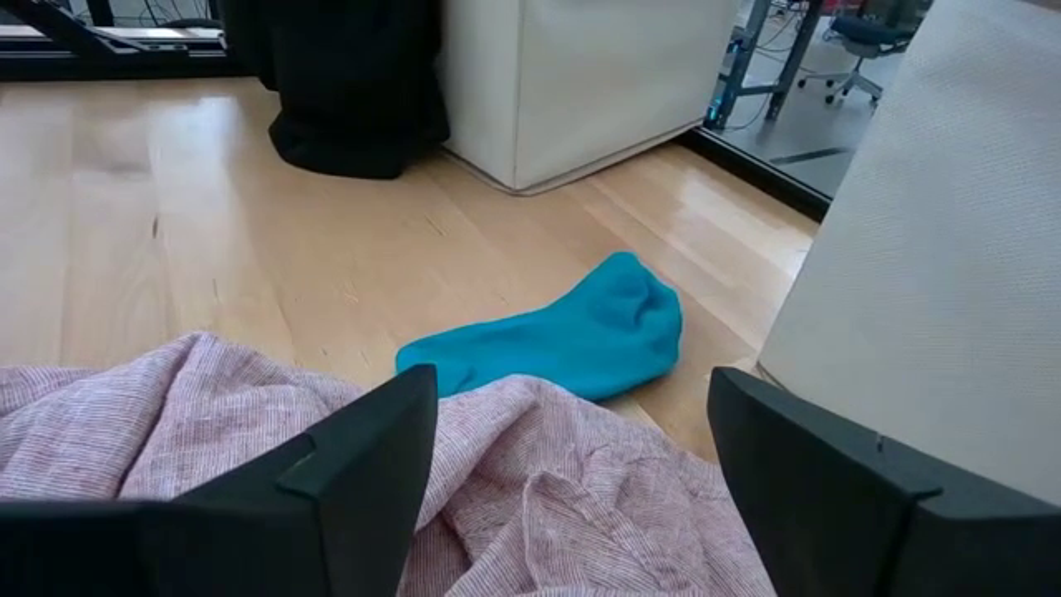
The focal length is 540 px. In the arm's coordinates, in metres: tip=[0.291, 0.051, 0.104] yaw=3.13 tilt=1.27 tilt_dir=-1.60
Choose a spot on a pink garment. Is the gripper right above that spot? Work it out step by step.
Pink garment: pixel (572, 508)
Going straight down, the gripper lands at: (550, 567)
Gap right in the image ~ 0.008 m
Gap up in the image ~ 0.020 m
Image right, in the arm's axes = (cos(yaw), sin(yaw)) = (cos(3.13), sin(3.13)) = (-1.000, 0.012)
Image up, in the arm's axes = (-sin(yaw), cos(yaw)) = (-0.012, -1.000)
Move = gap right * image right + gap up * image up = 0.008 * (-1.000, 0.012) + 0.020 * (-0.012, -1.000) = (-0.008, -0.020) m
New position = tip + move = (0.291, 0.051) + (-0.008, -0.020) = (0.283, 0.031) m
Length of the move = sqrt((-0.008)**2 + (-0.020)**2) = 0.022 m
Lined up (within 0.02 m)? 0.022 >= 0.02, so no
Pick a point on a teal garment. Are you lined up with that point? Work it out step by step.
Teal garment: pixel (594, 342)
Going straight down, the gripper lands at: (550, 567)
Gap right in the image ~ 0.031 m
Gap up in the image ~ 0.145 m
Image right, in the arm's axes = (cos(yaw), sin(yaw)) = (cos(3.13), sin(3.13)) = (-1.000, 0.012)
Image up, in the arm's axes = (-sin(yaw), cos(yaw)) = (-0.012, -1.000)
Move = gap right * image right + gap up * image up = 0.031 * (-1.000, 0.012) + 0.145 * (-0.012, -1.000) = (-0.033, -0.145) m
New position = tip + move = (0.291, 0.051) + (-0.033, -0.145) = (0.258, -0.094) m
Length of the move = sqrt((-0.033)**2 + (-0.145)**2) = 0.149 m
Lined up (within 0.02 m)? 0.149 >= 0.02, so no
